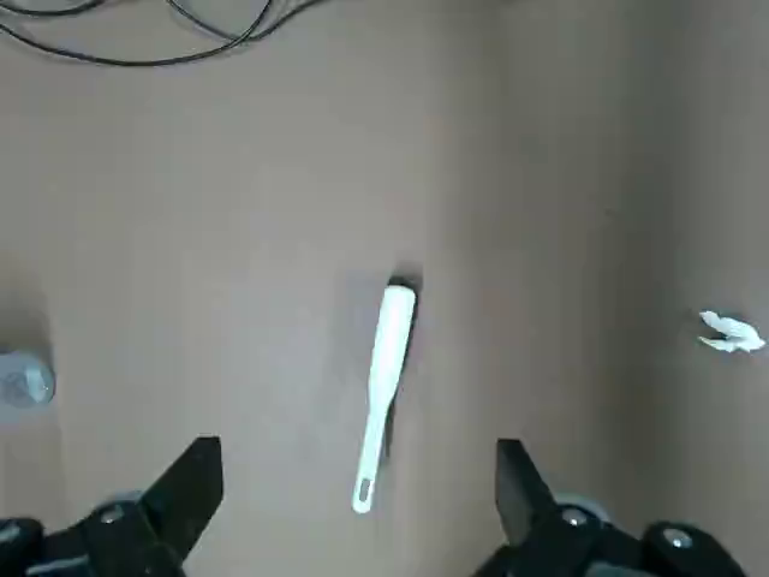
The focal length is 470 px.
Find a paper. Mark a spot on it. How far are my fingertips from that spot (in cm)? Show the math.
Where the fingertips would meet: pixel (361, 446), depth ≈ 15.6 cm
Paper: pixel (740, 337), depth ≈ 59.2 cm
Forward = object depth - fingertip depth = 59.2 - 15.6 = 43.6 cm
Right of the fingertips ≈ 46.2 cm
Down from the fingertips ≈ 0.3 cm
Straight-line distance = √(forward² + right² + down²) = √(43.6² + 46.2² + 0.3²) = 63.5 cm
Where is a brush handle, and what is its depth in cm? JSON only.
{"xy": [375, 426], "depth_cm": 54.9}
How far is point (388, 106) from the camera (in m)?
0.59
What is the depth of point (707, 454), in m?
0.61
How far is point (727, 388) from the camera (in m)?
0.60
